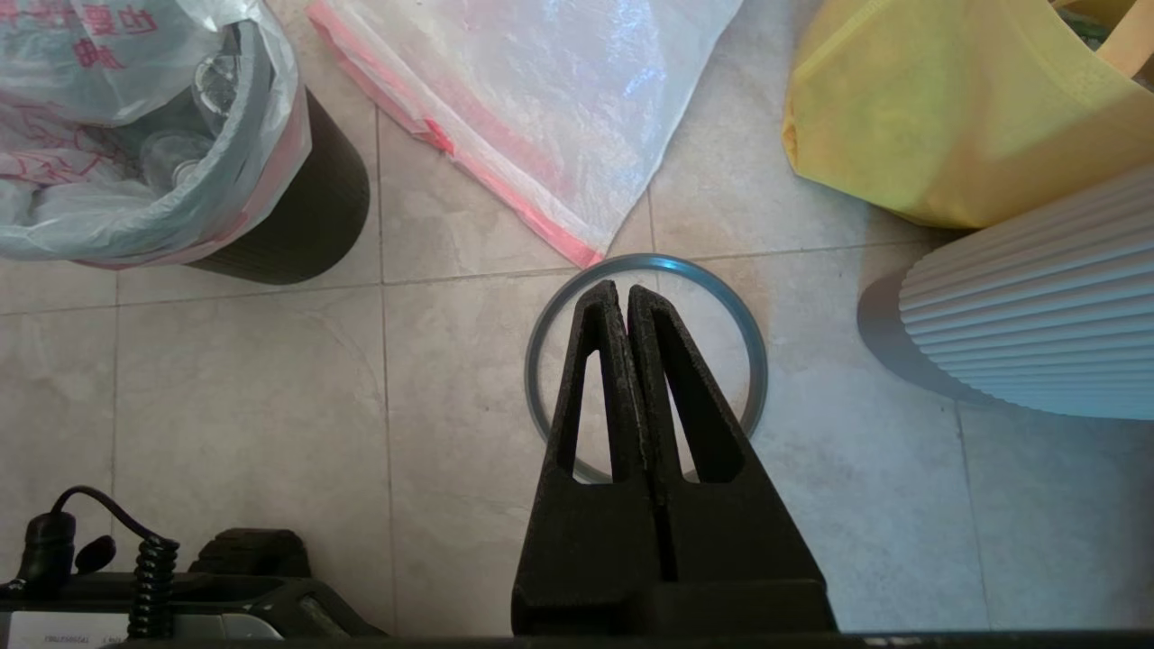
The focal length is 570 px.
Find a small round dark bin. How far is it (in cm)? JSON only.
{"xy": [294, 246], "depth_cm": 56.0}
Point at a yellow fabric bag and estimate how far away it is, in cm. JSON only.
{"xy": [963, 115], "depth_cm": 44.5}
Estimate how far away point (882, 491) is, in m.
0.601
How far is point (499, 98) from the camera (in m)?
0.633
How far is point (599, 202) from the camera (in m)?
0.626
